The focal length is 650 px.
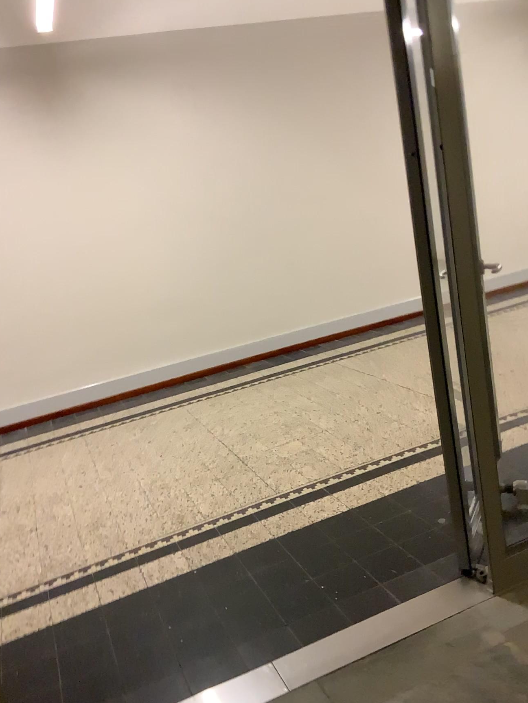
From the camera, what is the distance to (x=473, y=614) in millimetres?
2203

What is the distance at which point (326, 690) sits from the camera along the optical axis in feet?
6.62

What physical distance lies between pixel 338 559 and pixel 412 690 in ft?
2.56

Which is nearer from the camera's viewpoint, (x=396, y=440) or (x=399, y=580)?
(x=399, y=580)

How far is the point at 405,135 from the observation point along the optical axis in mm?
2087

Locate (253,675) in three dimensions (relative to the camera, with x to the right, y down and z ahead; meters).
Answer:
(-0.04, 1.08, 2.15)

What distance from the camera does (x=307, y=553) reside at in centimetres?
279

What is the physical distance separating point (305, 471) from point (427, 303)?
1.69 metres

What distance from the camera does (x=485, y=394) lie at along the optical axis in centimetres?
224

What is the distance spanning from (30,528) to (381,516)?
1.97 m

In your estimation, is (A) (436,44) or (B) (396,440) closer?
(A) (436,44)

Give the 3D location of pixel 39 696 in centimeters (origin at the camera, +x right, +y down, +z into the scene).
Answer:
(-77, 119, 224)

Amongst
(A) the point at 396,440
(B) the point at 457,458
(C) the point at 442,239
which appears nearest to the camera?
(C) the point at 442,239

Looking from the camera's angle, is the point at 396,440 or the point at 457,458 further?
the point at 396,440

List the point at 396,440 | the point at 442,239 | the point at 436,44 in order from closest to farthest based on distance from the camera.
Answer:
the point at 436,44, the point at 442,239, the point at 396,440

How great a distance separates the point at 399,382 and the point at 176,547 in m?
2.29

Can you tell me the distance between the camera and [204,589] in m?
2.69

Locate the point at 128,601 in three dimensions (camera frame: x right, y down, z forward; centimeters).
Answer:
(-57, 105, 272)

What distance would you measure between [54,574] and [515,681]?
209cm

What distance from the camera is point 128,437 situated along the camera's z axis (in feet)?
15.9

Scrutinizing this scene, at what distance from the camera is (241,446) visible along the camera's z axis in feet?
13.7

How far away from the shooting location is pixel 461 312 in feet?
6.84

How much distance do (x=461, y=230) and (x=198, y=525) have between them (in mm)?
1986
